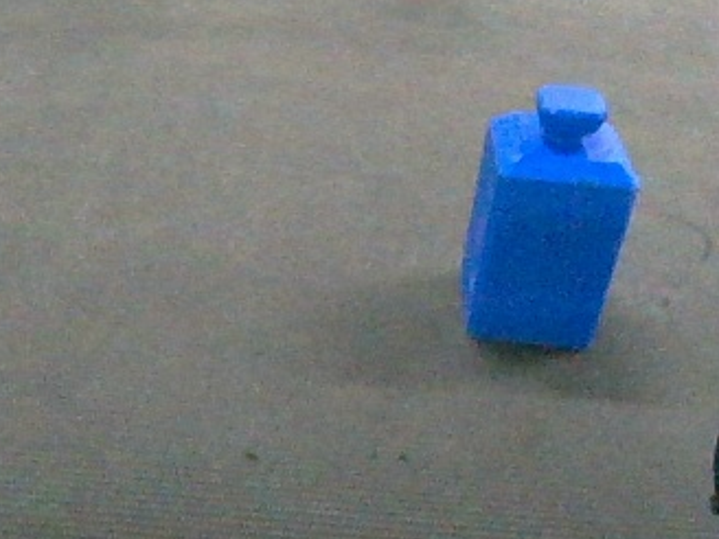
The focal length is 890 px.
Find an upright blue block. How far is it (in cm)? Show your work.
Pixel: (549, 224)
Opposite edges: (525, 344), (577, 86)
Apparent size = sqrt((577 - 525)^2 + (344 - 86)^2) = 263 px
Physical size ≈ 9.4 cm
Depth = focal length * physical size / apparent size = 890 * 9.4 / 263 = 31.8 cm
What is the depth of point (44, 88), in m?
0.53
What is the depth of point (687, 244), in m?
0.39
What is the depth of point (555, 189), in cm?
29.0
